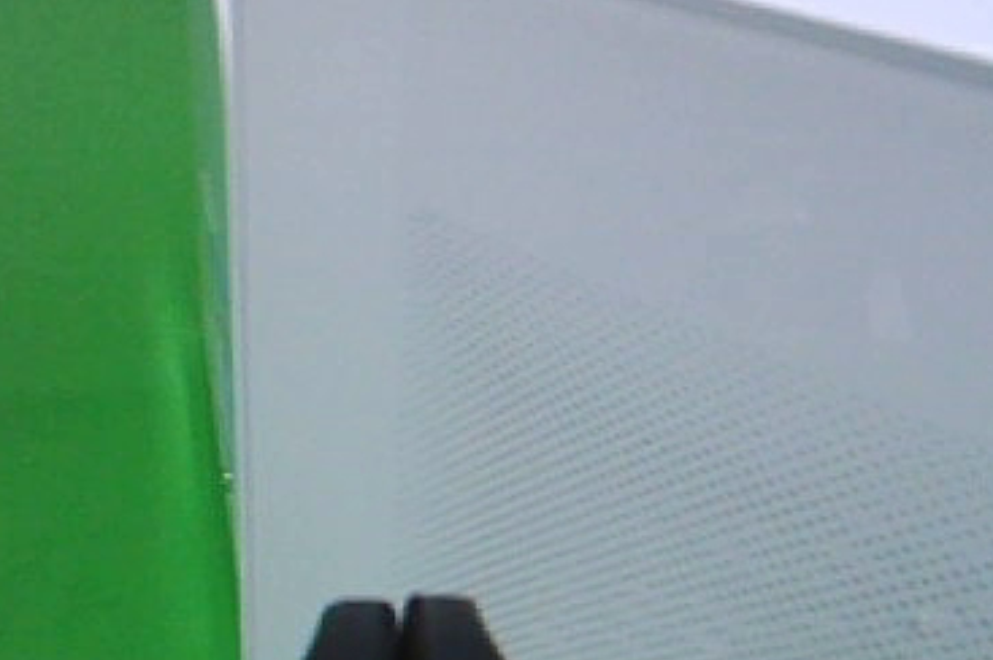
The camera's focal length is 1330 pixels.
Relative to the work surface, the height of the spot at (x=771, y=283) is 23.1 cm.
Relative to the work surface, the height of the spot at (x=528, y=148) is 23.8 cm.
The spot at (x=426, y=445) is 18.1 cm above the work surface.
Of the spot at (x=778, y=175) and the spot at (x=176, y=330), the spot at (x=778, y=175) is higher.
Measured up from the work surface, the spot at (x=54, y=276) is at 0.0 cm.
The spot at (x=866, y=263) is 23.8 cm above the work surface.
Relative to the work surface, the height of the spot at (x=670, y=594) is 17.8 cm.
